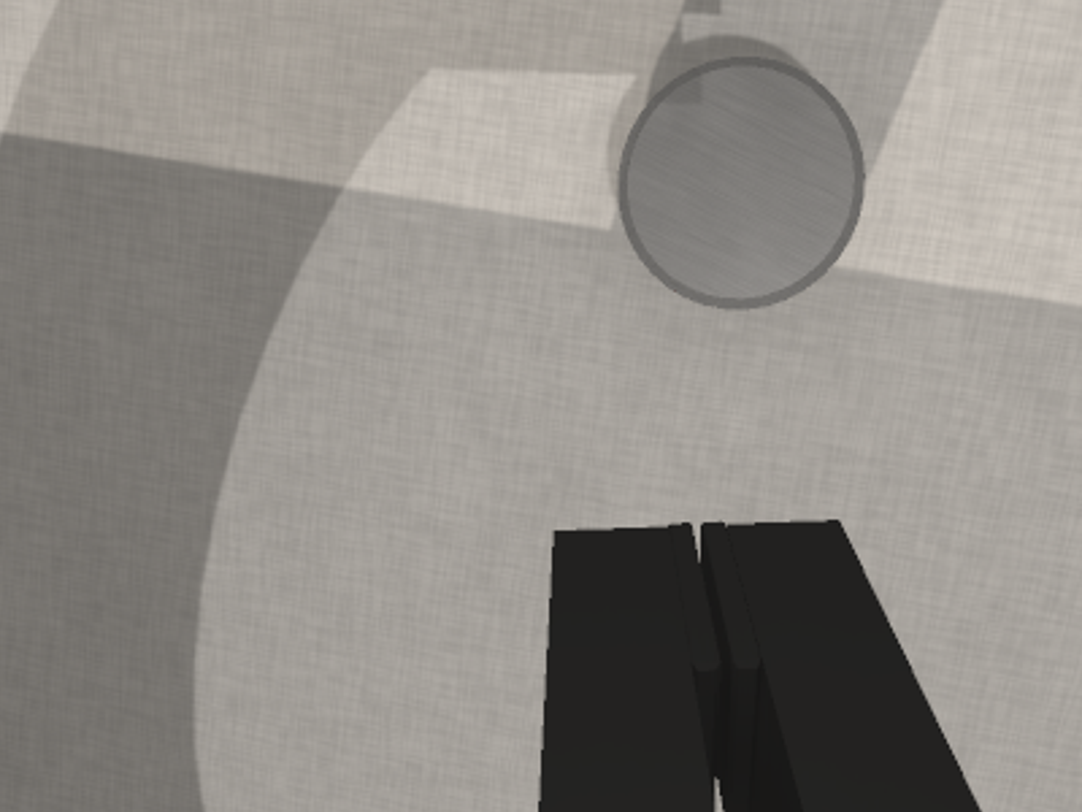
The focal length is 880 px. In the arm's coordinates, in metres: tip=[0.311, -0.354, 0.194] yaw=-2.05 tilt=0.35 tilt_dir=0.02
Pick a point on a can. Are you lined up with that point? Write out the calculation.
Can: pixel (742, 182)
Where the gripper would land: (731, 369)
Error right in the picture: about 0.005 m
Error up in the picture: about 0.067 m
Picture right, in the arm's axes = (cos(yaw), sin(yaw)) = (cos(-2.05), sin(-2.05)) = (-0.461, -0.887)
Picture up, in the arm's axes = (-sin(yaw), cos(yaw)) = (0.887, -0.461)
Move = error right * picture right + error up * picture up = 0.005 * (-0.461, -0.887) + 0.067 * (0.887, -0.461) = (0.057, -0.035) m
Target = tip + move = (0.311, -0.354) + (0.057, -0.035) = (0.368, -0.389) m
Length of the move = sqrt(0.057^2 + (-0.035)^2) = 0.067 m
Lined up (within 0.02 m)? 0.067 >= 0.02, so no
